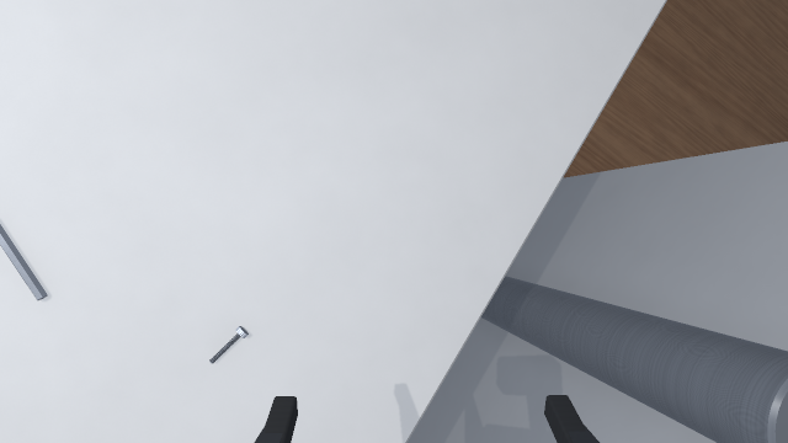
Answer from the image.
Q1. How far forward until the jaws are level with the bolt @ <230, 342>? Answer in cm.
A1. 12.0 centimeters more.

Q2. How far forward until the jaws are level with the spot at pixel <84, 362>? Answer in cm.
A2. 10.8 centimeters more.

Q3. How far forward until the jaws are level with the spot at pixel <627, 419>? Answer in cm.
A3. 27.3 centimeters more.

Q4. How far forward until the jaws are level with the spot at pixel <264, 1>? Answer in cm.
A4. 19.0 centimeters more.

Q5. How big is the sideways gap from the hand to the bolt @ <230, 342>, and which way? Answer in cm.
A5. Should be 9.9 centimeters to the left.

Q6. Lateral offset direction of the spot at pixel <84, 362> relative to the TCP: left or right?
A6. It's left for the spot at pixel <84, 362>.

